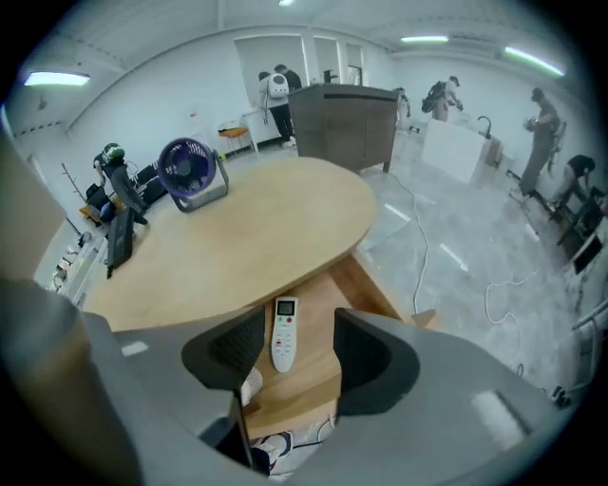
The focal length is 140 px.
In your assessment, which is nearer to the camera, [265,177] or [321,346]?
[321,346]

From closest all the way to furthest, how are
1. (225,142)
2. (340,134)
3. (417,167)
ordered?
(340,134) → (417,167) → (225,142)

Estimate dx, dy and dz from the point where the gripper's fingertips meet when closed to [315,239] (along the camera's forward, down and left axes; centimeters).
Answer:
(11.4, -5.1, -2.9)

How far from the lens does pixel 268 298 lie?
17.9cm

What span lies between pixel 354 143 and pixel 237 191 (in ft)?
3.088

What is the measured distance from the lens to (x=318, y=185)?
1.079 feet

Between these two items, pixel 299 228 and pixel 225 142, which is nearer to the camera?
pixel 299 228

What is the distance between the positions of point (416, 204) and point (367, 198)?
996mm

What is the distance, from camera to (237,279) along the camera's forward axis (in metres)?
0.191

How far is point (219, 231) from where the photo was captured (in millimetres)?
270

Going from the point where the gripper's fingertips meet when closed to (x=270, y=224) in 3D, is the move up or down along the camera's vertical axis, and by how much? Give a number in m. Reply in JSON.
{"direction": "up", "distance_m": 0.079}

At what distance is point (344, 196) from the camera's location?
0.941ft

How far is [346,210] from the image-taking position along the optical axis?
25.7cm

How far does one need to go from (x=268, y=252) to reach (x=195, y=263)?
142mm

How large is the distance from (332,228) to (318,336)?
193 mm

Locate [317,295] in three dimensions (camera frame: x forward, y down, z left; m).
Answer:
(0.267, 0.111, -0.031)

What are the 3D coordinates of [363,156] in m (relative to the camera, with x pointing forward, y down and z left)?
(0.995, -0.653, -0.489)

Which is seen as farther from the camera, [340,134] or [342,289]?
[340,134]

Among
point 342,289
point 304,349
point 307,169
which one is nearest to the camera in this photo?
point 304,349

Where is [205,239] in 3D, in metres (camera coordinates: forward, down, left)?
(0.259, 0.002, 0.194)

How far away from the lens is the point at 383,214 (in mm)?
885

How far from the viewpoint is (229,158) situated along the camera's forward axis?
256.5 centimetres

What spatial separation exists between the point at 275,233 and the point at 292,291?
4.80 inches

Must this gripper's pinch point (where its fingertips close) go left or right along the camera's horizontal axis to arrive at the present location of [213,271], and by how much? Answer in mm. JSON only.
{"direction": "left", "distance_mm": 134}

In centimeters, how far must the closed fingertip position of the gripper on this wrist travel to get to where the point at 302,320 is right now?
16.9

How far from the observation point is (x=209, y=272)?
0.671 ft

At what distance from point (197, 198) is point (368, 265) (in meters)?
0.507
